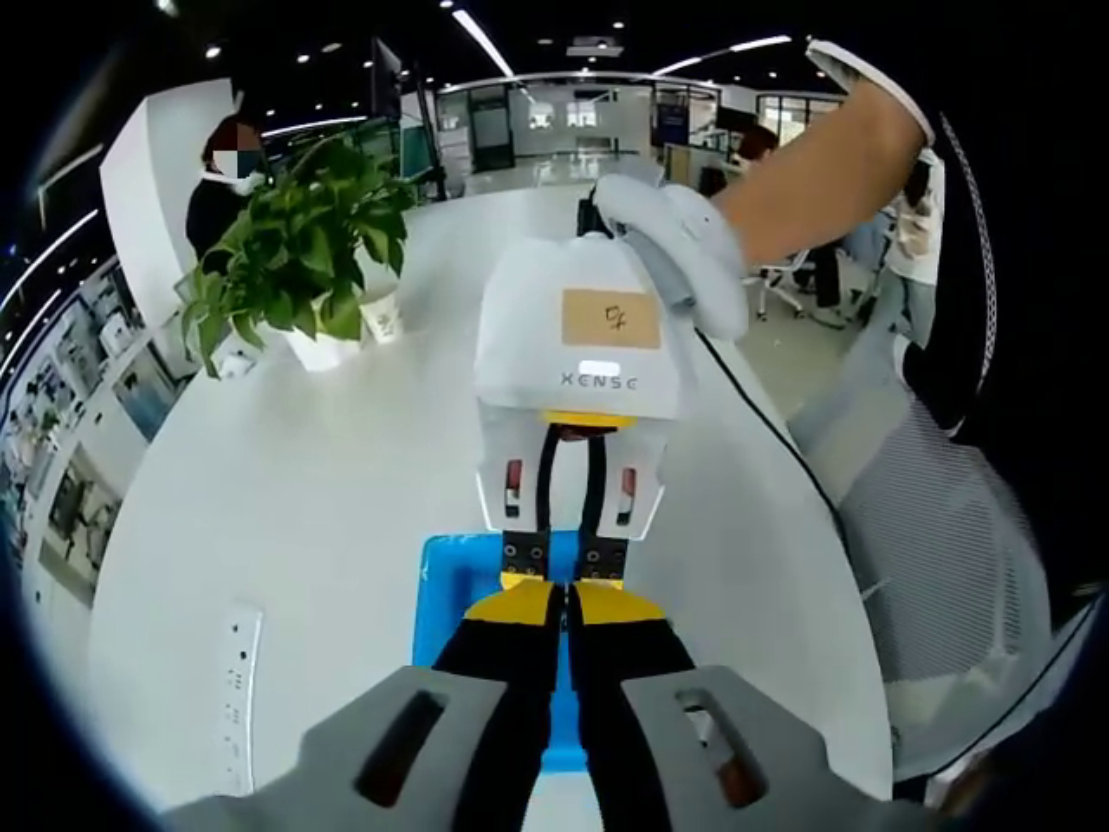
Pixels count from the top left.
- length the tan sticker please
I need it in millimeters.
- about 25 millimeters
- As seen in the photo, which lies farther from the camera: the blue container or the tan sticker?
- the blue container
